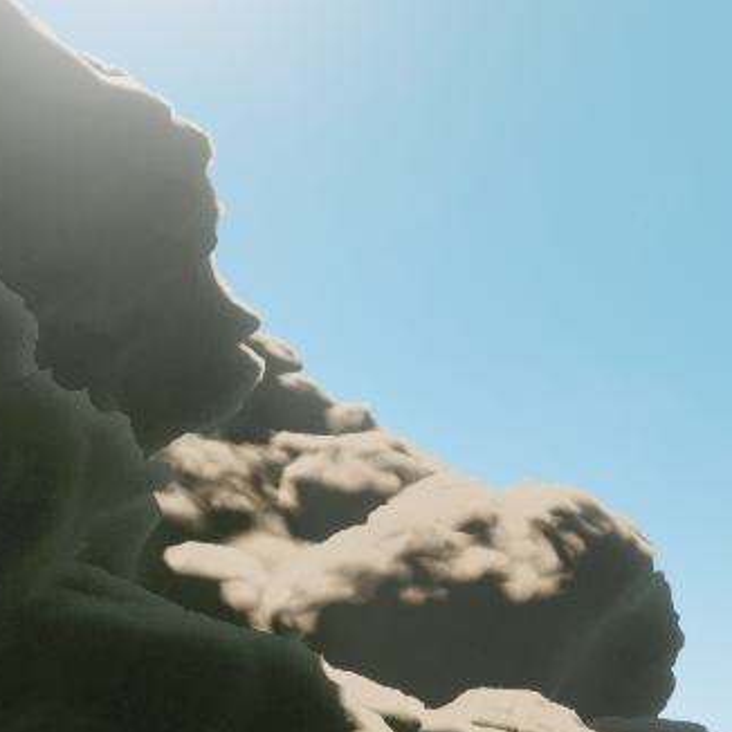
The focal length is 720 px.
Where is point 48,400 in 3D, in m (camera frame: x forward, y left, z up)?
(19.75, 8.56, -0.77)

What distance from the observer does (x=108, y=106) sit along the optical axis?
3828cm

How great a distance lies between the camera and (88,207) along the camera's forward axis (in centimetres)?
3718

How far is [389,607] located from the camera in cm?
7788

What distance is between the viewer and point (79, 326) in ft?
133

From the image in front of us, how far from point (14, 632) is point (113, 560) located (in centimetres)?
1361

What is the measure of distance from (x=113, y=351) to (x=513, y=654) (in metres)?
53.0

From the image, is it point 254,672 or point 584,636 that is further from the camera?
point 584,636

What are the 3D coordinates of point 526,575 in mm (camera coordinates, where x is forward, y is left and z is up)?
(79011, -16582, -20737)

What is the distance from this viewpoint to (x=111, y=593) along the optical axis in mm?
25031

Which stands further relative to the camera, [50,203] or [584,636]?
[584,636]

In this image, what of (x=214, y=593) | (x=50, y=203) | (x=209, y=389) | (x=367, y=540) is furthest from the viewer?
(x=367, y=540)

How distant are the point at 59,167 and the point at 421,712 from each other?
28956mm

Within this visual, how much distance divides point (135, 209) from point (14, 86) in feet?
28.8

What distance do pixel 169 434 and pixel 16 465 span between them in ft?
122

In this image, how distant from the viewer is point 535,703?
63066 mm

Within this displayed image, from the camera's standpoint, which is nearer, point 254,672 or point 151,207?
point 254,672

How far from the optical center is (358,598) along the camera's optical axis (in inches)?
3059

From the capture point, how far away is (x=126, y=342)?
44705 mm

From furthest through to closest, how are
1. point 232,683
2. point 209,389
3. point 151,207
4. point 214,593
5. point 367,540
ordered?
point 367,540 > point 214,593 > point 209,389 > point 151,207 > point 232,683

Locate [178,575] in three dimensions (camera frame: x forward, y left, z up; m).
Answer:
(80.32, 19.73, -21.16)

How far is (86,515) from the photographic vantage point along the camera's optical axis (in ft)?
80.5

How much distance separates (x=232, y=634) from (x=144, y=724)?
9.70 feet
